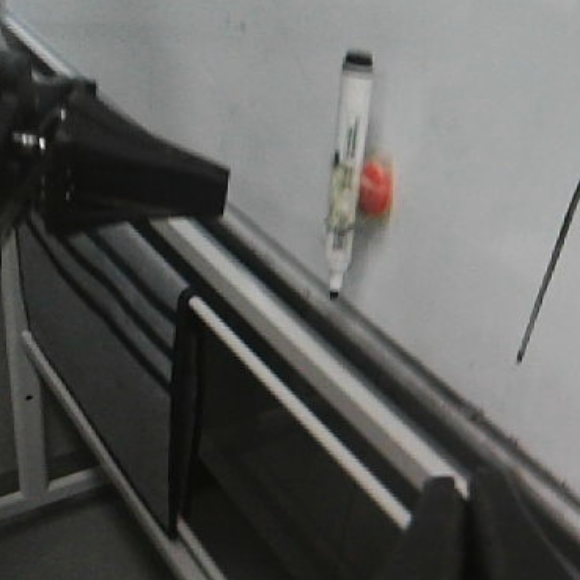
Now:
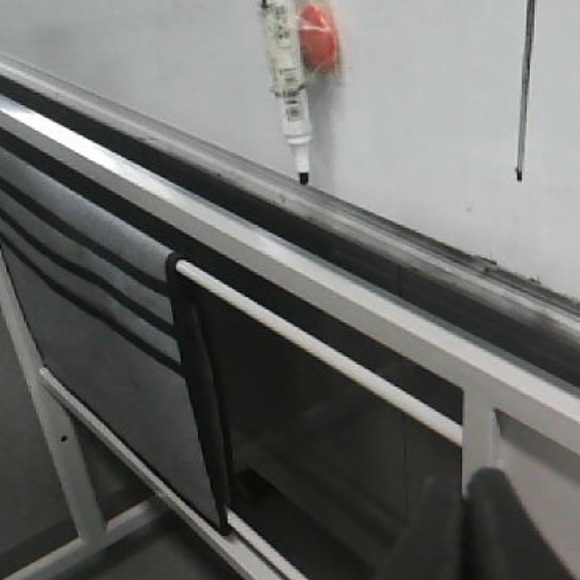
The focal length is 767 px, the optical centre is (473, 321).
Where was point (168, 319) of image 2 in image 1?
[169, 342]
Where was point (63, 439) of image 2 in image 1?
[28, 398]
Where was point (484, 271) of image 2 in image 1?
[472, 418]
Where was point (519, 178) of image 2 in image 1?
[519, 359]
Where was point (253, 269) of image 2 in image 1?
[265, 335]
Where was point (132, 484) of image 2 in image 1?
[82, 452]
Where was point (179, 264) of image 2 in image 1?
[193, 300]
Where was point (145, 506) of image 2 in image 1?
[88, 474]
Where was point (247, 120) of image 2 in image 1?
[293, 217]
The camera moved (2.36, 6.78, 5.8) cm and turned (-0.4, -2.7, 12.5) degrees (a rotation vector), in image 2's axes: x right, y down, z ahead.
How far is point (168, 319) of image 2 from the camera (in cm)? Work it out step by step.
Match in image 1: (169, 342)
Lens distortion: small
With the camera's turn undone = (169, 342) rotated by (0.4, 2.7, -12.5) degrees = (221, 397)
Parallax in y = 397 - 319 = 78 px
Pixels from centre = 397 - 321 = 76 px
Depth = (focal length * move down - pixels from centre * move ahead) / parallax = (767 * 6.78 - 76 * 5.8) / 78 = (5200.26 - 440.8) / 78 = 4759.46 / 78 = 61.0 cm
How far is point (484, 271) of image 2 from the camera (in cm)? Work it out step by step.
Match in image 1: (472, 418)
Lens distortion: small
With the camera's turn undone = (472, 418) rotated by (0.4, 2.7, -12.5) degrees = (528, 407)
Parallax in y = 407 - 271 = 136 px
Pixels from centre = 407 - 321 = 86 px
Depth = (focal length * move down - pixels from centre * move ahead) / parallax = (767 * 6.78 - 86 * 5.8) / 136 = (5200.26 - 498.8) / 136 = 4701.46 / 136 = 34.6 cm
